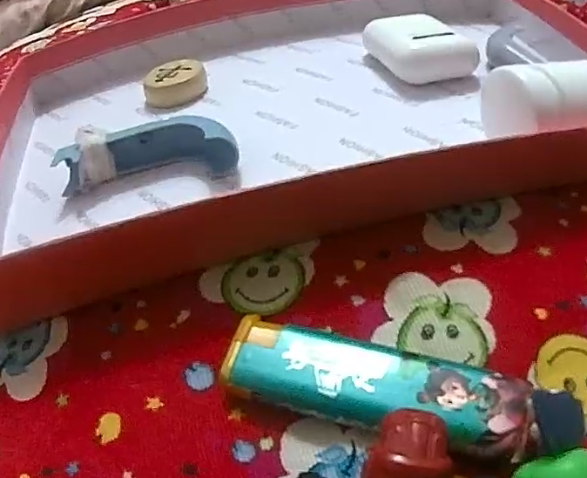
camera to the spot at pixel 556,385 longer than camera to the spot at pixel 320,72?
no
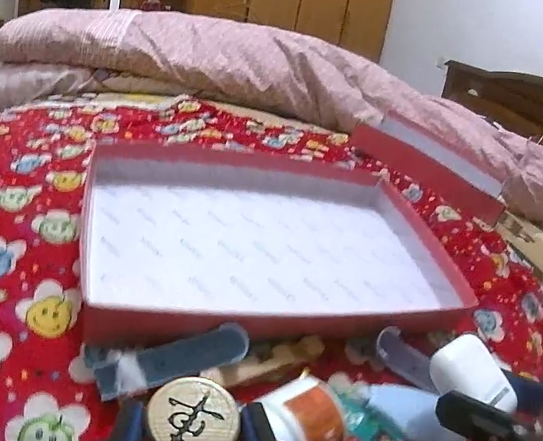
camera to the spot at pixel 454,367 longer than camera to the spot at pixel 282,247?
no
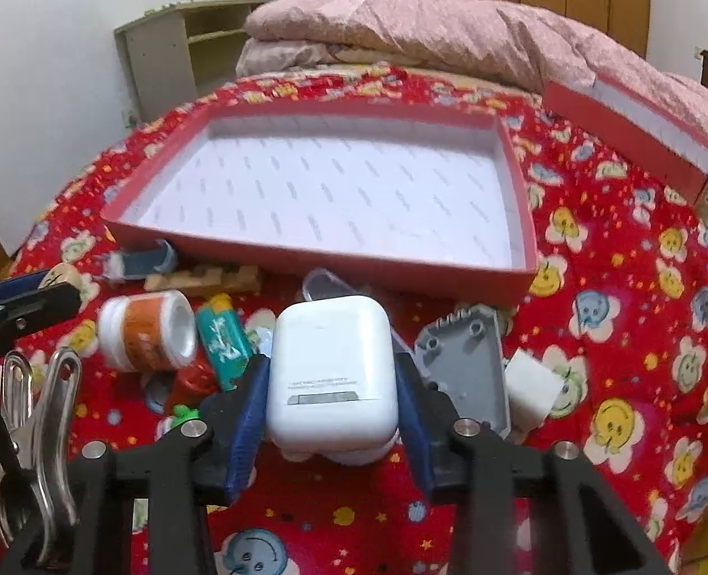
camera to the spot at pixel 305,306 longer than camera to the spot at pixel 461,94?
no
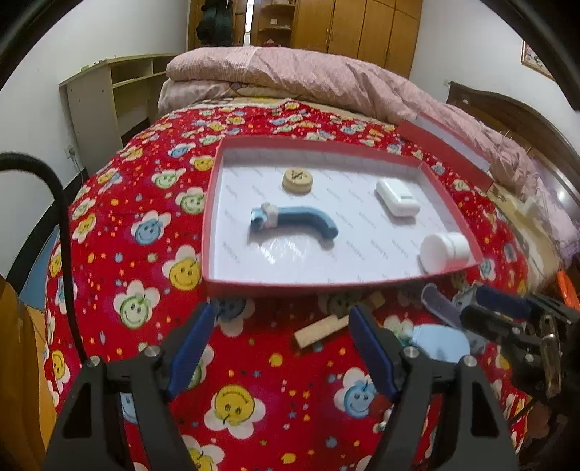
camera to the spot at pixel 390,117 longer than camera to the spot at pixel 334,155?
yes
